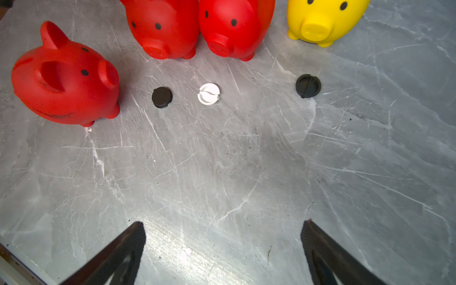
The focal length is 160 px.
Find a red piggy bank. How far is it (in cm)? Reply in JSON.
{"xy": [65, 81], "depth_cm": 19.5}
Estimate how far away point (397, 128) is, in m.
0.216
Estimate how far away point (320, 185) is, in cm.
21.2
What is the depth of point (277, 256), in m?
0.200
